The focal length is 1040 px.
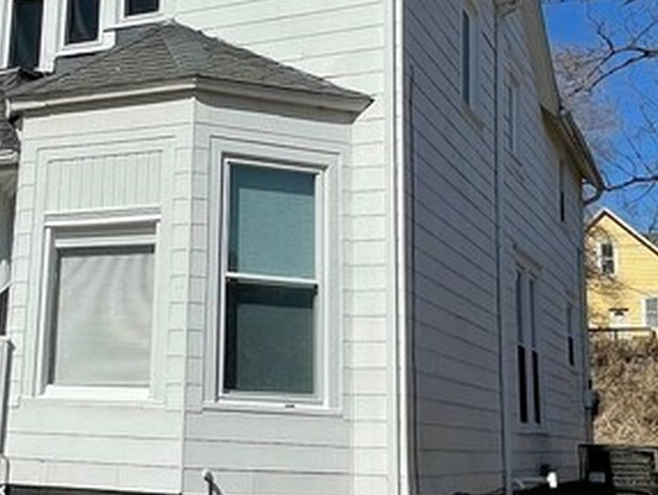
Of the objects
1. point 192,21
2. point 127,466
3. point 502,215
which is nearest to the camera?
point 127,466

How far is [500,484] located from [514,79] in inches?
205

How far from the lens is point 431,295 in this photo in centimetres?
909

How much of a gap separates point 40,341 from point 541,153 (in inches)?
379

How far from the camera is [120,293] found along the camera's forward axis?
7955 mm

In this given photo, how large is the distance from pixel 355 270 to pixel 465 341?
2.35 metres

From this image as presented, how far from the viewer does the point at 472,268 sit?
10714 mm

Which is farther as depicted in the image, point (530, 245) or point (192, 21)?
point (530, 245)

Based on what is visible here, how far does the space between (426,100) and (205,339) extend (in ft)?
10.0

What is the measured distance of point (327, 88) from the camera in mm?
8419

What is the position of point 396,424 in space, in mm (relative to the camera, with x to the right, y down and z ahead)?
(488, 1318, 8017)

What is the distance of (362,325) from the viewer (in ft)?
27.0

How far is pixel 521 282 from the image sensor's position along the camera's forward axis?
13.5 meters

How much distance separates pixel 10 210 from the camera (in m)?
9.49

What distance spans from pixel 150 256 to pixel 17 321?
121cm

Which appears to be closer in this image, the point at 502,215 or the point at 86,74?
the point at 86,74

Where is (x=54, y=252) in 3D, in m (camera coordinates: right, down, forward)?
(-2.18, 0.04, 8.09)

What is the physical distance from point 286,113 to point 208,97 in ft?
2.27

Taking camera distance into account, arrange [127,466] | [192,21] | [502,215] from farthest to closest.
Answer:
[502,215]
[192,21]
[127,466]

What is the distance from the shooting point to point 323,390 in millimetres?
8095

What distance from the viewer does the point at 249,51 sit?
9.00 metres

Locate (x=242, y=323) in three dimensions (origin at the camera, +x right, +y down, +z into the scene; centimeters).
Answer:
(-66, 58, 794)

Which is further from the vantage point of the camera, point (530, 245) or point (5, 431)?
point (530, 245)
